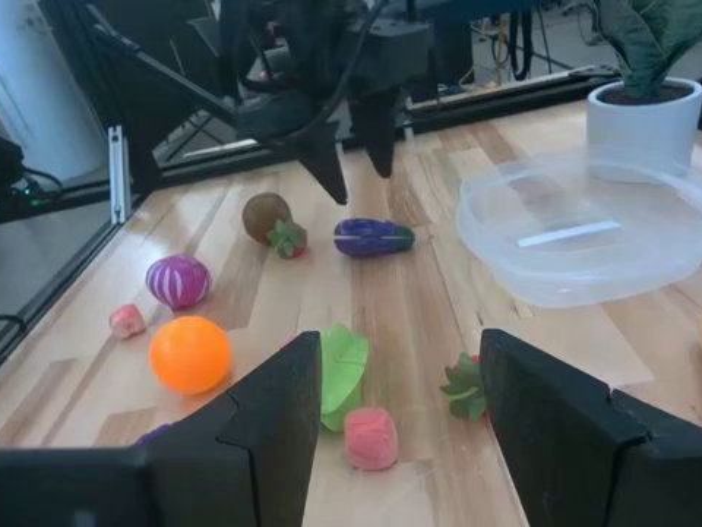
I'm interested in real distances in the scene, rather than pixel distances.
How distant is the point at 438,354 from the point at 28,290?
48.2 centimetres

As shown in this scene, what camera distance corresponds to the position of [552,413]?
0.073m

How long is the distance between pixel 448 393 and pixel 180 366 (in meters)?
0.172

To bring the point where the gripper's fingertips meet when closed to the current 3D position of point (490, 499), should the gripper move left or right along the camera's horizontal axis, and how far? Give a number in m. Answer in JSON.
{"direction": "right", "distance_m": 0.055}

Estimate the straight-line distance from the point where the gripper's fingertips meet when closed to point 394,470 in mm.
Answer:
168

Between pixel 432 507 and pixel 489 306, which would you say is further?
pixel 489 306

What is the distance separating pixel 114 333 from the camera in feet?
1.345

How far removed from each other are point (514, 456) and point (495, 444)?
180 mm

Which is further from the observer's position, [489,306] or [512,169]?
[512,169]

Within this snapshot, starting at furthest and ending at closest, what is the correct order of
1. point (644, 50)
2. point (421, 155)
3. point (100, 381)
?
point (421, 155) > point (644, 50) > point (100, 381)

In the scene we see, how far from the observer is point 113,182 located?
0.683 m

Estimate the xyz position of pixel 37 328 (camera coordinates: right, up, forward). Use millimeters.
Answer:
(-305, -63, 463)

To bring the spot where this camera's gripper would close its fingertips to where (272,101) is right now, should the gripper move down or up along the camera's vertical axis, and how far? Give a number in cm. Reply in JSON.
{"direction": "up", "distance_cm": 12.9}

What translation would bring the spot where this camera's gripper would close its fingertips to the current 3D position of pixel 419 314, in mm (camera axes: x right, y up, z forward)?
(39, -19, 248)

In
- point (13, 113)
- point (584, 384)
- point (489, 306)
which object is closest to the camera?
point (584, 384)

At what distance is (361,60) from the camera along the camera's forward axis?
13.39 inches

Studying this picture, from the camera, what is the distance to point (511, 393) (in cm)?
8.8

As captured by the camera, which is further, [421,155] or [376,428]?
[421,155]

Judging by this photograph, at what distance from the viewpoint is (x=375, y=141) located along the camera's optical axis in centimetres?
42.9

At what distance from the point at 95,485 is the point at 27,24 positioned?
4.563 metres

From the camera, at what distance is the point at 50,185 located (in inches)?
32.14

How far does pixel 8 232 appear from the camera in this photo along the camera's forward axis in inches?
29.23

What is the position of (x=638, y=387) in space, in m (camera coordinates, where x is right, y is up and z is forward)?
(0.160, -0.069, 0.260)

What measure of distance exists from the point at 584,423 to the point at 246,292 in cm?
39.4

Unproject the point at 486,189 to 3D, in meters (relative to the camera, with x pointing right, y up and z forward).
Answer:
(0.119, 0.065, 0.415)

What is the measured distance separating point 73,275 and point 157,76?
31.2cm

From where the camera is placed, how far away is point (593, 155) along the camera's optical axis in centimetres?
47.7
